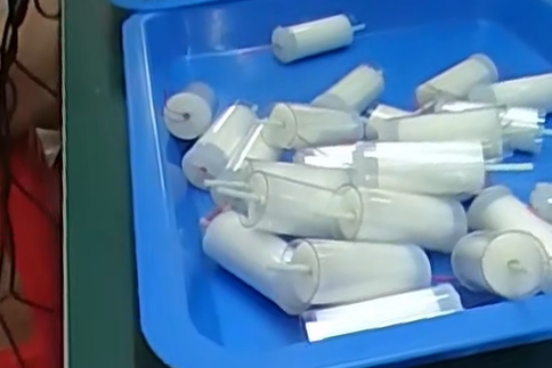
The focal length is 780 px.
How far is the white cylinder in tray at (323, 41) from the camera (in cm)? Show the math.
Endpoints: (271, 46), (364, 27)
True size: about 5.9 cm
Apparent size = sqrt((364 - 271)^2 + (46 - 27)^2) = 95 px
Depth = focal length * true size / apparent size = 780 * 5.9 / 95 = 48.4 cm
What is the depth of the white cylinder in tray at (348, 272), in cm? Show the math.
Endpoints: (284, 268), (430, 268)
True size: about 4.9 cm
Apparent size = 430 - 284 = 146 px
Depth = focal length * true size / apparent size = 780 * 4.9 / 146 = 26.2 cm
